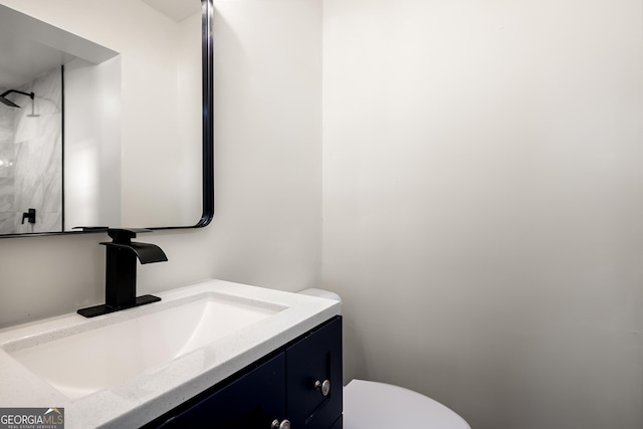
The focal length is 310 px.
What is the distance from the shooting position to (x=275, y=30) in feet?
4.44

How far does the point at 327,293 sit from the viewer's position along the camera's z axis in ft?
4.77

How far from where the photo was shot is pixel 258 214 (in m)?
1.26

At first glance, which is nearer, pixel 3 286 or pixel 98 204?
pixel 3 286

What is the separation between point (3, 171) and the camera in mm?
609

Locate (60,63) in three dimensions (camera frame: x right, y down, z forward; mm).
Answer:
(-588, -340, 697)

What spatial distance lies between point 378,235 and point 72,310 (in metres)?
1.18

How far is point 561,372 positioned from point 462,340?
0.34 meters

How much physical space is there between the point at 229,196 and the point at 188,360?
72cm

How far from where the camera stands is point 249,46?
4.01ft

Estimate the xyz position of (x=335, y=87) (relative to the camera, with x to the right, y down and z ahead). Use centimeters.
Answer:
(7, -67, 164)

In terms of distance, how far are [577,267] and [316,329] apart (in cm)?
104

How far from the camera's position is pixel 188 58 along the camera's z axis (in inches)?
38.6

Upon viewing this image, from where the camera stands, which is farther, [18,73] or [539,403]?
[539,403]

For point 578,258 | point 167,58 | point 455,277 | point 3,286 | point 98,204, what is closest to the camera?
point 3,286

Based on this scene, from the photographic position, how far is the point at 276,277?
1338 millimetres

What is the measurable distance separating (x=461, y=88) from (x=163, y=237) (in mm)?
1295

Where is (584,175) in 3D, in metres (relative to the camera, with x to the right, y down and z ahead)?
(0.95, -0.14, 1.12)

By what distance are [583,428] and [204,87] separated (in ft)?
5.87

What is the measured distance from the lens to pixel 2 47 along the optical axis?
62 centimetres

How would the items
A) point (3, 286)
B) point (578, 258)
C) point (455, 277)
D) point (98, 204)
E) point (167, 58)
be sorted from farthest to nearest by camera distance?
point (455, 277), point (578, 258), point (167, 58), point (98, 204), point (3, 286)

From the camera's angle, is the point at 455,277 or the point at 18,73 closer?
the point at 18,73

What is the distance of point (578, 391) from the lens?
44.5 inches
